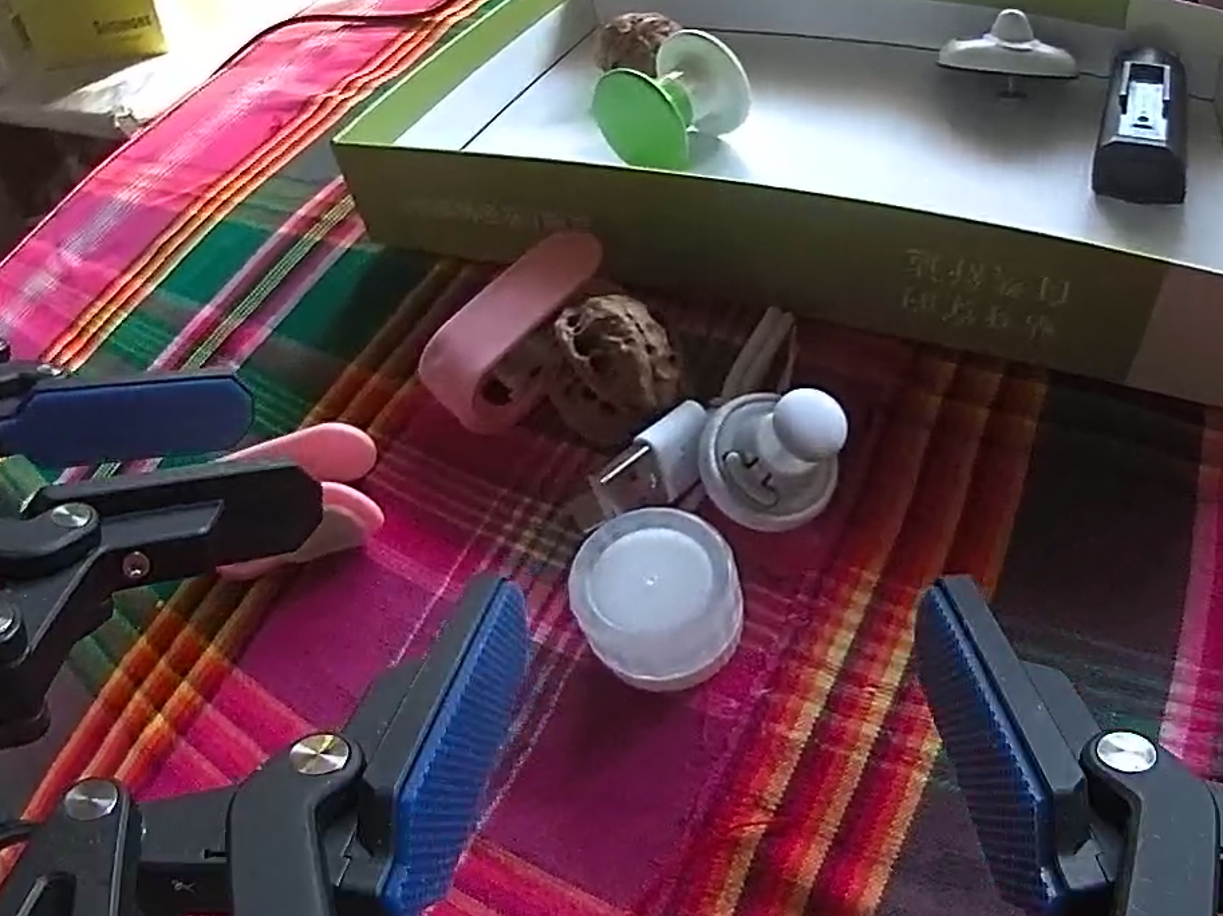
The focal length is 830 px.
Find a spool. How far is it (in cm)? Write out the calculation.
Position in the image: (701, 86)
Opposite edges: (607, 140), (742, 66)
Size in pixels = √((742 - 607)² + (140 - 66)²) = 154 px
True size ≈ 4.3 cm
Distance = focal length × true size / size in pixels = 830 × 4.3 / 154 = 23.2 cm
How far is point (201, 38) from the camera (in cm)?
42.4
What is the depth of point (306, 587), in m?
0.153
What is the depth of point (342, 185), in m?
0.255
